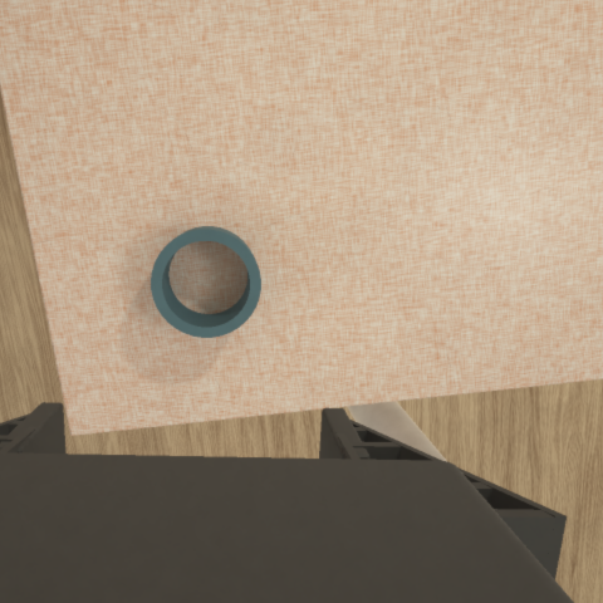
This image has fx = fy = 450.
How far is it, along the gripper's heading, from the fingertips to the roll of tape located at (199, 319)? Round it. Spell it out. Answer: Thirty centimetres
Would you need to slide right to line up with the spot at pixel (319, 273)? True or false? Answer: True
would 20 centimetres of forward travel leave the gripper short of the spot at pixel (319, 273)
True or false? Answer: True
